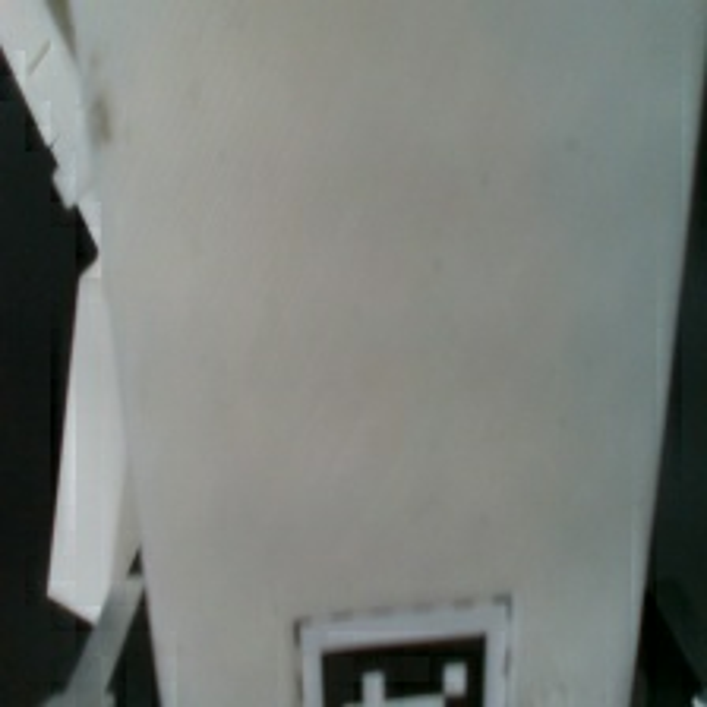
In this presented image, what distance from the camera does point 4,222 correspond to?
0.21 meters
